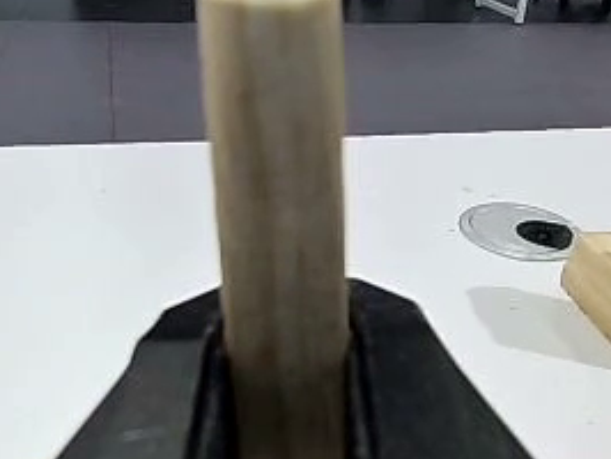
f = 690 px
**Question:** What's the distance to the round table grommet seen at (522, 230) from the camera position?
**Answer:** Roughly 30.6 cm from the viewpoint.

**Question:** How much distance separates the camera from the point at (35, 177)?
**Answer:** Roughly 32.7 cm.

**Question:** How much distance separates the camera from the point at (495, 249)?
**Answer:** Roughly 28.9 cm.

**Question:** camera to the point at (527, 239) distance pls
**Answer:** That's 29.9 cm.

**Question:** Say the depth of the point at (97, 430).
**Answer:** About 6.3 cm from the camera.

**Question:** Depth-wise, which is further back, the point at (591, 265) or the point at (17, 411)?
**Answer:** The point at (591, 265).

**Question:** What's the length of the vector from the point at (17, 411) to the round table grommet seen at (522, 230)?
**Answer:** Roughly 21.6 cm in a straight line.

